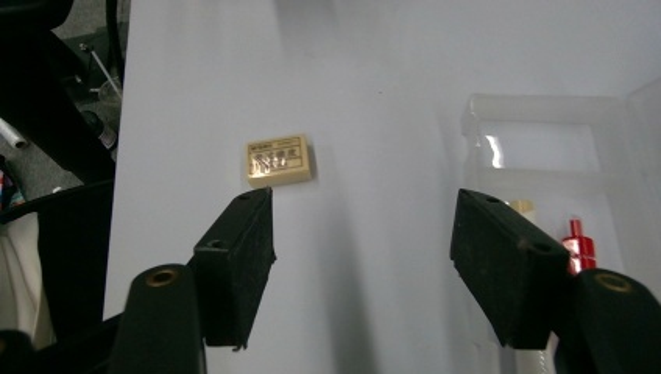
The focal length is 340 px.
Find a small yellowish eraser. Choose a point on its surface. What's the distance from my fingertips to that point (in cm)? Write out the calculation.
Where the fingertips would meet: pixel (356, 206), depth: about 11.2 cm
Small yellowish eraser: pixel (278, 159), depth: about 17.5 cm
Forward = object depth - fingertip depth = 17.5 - 11.2 = 6.3 cm
Right of the fingertips: about -3.5 cm
Down from the fingertips: about -2.0 cm
Total distance = sqrt(forward^2 + right^2 + down^2) = sqrt(6.3^2 + (-3.5)^2 + (-2.0)^2) = 7.5 cm
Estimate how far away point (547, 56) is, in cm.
20.2
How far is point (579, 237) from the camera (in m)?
0.147
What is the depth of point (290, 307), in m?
0.157
